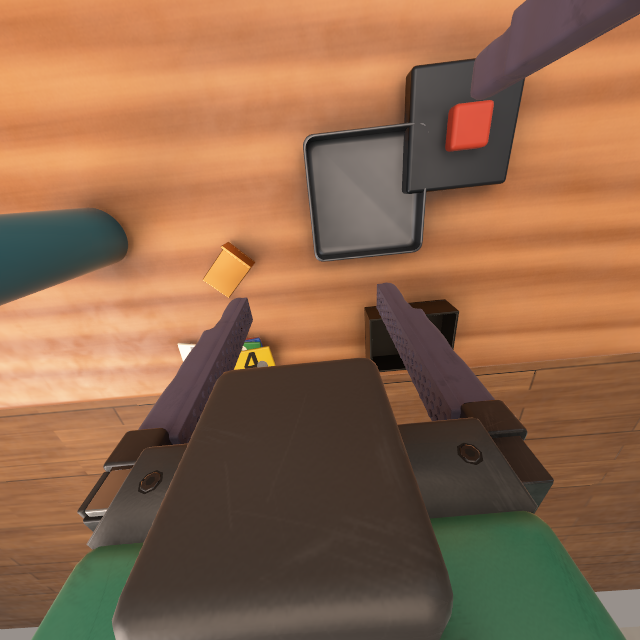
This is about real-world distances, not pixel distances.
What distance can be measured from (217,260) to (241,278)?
0.034 metres

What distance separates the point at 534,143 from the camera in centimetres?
26.7

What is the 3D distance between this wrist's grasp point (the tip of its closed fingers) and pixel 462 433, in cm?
12.1

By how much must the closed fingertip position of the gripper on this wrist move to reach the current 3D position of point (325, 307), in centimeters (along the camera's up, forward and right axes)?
(0.5, 17.6, 1.2)

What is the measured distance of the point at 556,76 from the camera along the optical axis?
9.59 inches

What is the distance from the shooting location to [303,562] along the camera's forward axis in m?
0.025

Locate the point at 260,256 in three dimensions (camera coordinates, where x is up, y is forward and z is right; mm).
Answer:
(76, 313, -71)

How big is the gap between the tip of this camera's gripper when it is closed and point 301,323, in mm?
188

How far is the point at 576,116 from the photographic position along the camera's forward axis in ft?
0.844

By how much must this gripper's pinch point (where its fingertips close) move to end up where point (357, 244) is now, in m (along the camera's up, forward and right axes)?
(0.077, 0.138, 0.048)

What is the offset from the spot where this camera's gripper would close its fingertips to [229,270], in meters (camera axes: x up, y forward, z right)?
(0.049, 0.149, -0.105)

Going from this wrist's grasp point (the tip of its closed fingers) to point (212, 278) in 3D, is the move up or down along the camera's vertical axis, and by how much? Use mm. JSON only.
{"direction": "up", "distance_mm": 40}

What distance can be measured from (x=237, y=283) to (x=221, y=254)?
3.8 centimetres

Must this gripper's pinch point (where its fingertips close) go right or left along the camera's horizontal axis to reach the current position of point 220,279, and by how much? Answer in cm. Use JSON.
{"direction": "left", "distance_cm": 11.8}

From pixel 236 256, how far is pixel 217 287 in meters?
0.060

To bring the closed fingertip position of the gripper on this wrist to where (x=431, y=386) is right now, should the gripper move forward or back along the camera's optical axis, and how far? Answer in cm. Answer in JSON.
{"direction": "back", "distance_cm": 7.8}

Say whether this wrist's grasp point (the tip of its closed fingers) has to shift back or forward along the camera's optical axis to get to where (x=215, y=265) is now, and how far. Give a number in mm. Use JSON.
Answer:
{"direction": "forward", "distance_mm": 146}

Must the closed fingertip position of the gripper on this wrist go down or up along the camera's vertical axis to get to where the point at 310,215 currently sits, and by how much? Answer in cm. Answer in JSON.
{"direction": "up", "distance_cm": 9.8}

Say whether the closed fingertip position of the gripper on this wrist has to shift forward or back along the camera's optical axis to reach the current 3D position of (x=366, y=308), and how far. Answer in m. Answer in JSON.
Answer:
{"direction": "forward", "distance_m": 0.171}

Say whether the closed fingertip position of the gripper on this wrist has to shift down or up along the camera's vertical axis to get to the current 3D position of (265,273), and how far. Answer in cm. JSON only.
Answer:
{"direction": "up", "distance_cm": 4.6}
